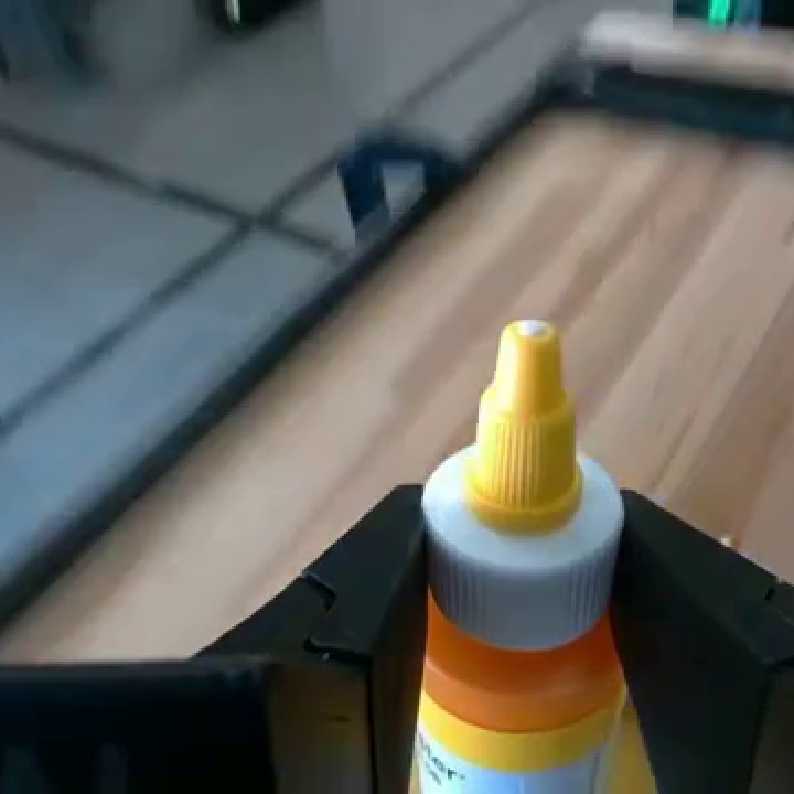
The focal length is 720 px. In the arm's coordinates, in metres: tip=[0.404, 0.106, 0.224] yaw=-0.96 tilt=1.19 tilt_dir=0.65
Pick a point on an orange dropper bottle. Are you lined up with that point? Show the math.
Orange dropper bottle: at (519, 530)
Where the gripper would land if lowered straight down: (531, 528)
Offset right in the picture ≈ -0.002 m
Offset up in the picture ≈ -0.015 m
Picture right, in the arm's axes = (cos(yaw), sin(yaw)) = (cos(-0.96), sin(-0.96)) = (0.574, -0.819)
Picture up, in the arm's axes = (-sin(yaw), cos(yaw)) = (0.819, 0.574)
Move = offset right · picture right + offset up · picture up = -0.002 · (0.574, -0.819) + (-0.015) · (0.819, 0.574) = (-0.013, -0.007) m
New position = tip + move = (0.404, 0.106) + (-0.013, -0.007) = (0.391, 0.099) m
Length of the move = √((-0.013)² + (-0.007)²) = 0.015 m
Lined up (within 0.02 m)? 0.015 < 0.02, so yes
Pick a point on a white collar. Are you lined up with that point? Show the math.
White collar: at (514, 578)
Where the gripper would land if lowered straight down: (531, 528)
Offset right in the picture ≈ -0.003 m
Offset up in the picture ≈ -0.020 m
Picture right, in the arm's axes = (cos(yaw), sin(yaw)) = (cos(-0.96), sin(-0.96)) = (0.574, -0.819)
Picture up, in the arm's axes = (-sin(yaw), cos(yaw)) = (0.819, 0.574)
Move = offset right · picture right + offset up · picture up = -0.003 · (0.574, -0.819) + (-0.020) · (0.819, 0.574) = (-0.018, -0.009) m
New position = tip + move = (0.404, 0.106) + (-0.018, -0.009) = (0.386, 0.097) m
Length of the move = √((-0.018)² + (-0.009)²) = 0.02012 m
Lined up (within 0.02 m)? 0.02012 ≥ 0.02, so no
